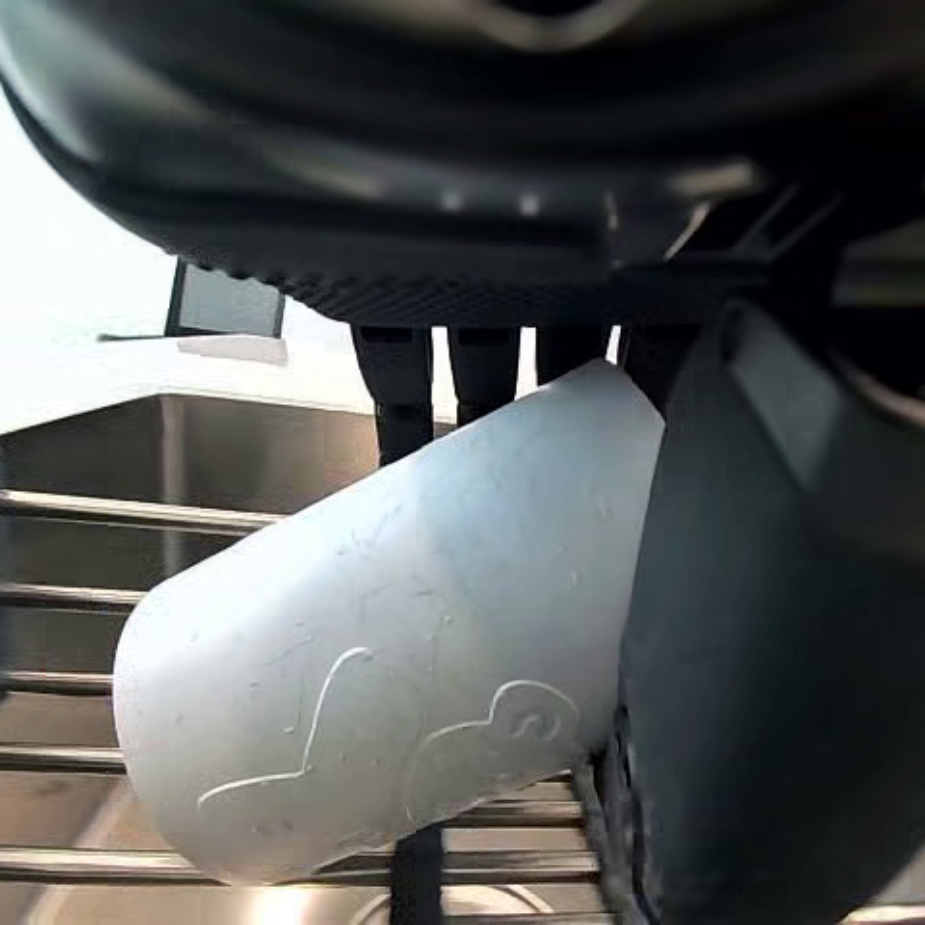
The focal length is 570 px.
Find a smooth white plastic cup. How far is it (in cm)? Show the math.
Location: (380, 615)
Edges: (338, 492), (492, 794)
Span in the image = sqrt((492 - 338)^2 + (794 - 492)^2) = 339 px
Physical span: about 5.9 cm
Distance = focal length * physical span / span in the image = 570 * 5.9 / 339 = 9.9 cm
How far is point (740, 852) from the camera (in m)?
0.06
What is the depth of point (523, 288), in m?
0.06
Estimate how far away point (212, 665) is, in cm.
10.0
